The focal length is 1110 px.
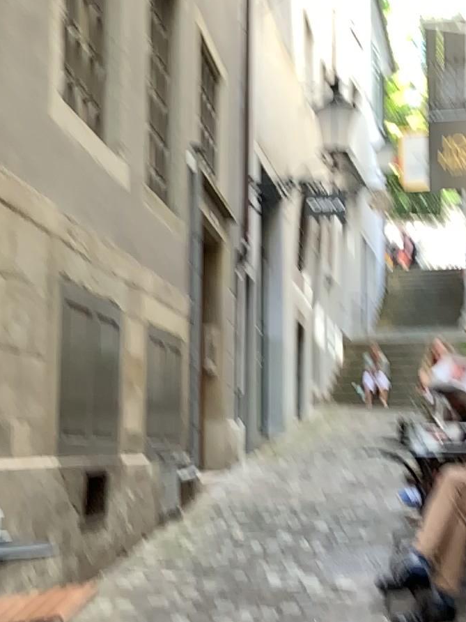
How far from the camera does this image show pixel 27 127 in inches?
196

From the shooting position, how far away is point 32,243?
502 cm

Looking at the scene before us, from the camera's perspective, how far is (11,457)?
474 centimetres

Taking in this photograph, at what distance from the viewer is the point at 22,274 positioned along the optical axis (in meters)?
4.89
